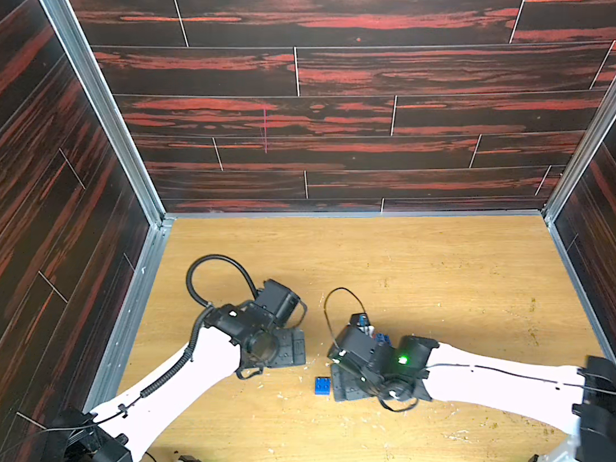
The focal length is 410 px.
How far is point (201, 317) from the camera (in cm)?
57.3
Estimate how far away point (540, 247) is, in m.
1.153
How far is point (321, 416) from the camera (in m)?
0.862
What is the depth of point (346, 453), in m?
0.819
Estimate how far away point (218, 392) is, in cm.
89.4
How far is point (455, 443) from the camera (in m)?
0.833
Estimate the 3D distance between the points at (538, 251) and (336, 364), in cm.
78.2
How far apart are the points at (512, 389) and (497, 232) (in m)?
0.780
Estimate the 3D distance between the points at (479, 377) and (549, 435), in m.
0.475
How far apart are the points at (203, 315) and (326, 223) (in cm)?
67.8
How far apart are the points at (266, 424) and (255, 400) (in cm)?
6.2
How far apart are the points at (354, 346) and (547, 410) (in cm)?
26.2
